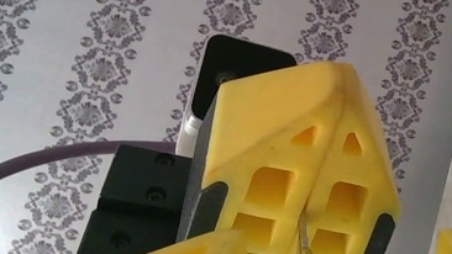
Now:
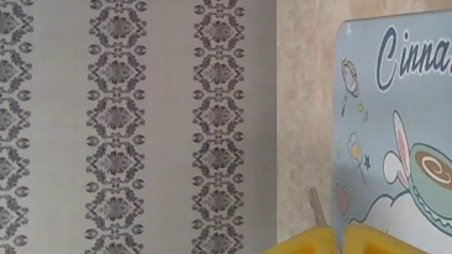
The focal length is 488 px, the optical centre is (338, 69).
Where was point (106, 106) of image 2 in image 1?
hidden
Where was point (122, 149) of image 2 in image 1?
hidden
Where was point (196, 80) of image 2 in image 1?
[377, 110]
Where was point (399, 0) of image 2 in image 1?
out of view
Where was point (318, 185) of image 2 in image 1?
out of view
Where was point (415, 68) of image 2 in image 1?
out of view
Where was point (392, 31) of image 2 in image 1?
out of view
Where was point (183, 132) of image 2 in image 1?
hidden
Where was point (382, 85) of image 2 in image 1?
out of view
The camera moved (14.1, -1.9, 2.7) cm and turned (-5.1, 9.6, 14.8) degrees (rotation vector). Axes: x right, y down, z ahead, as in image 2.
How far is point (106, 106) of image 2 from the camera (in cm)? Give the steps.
Same point in image 1: hidden, so can't triangulate
Estimated depth ≈ 63.3 cm
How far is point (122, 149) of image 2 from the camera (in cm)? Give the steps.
Same point in image 1: hidden, so can't triangulate
Estimated depth ≈ 63.7 cm
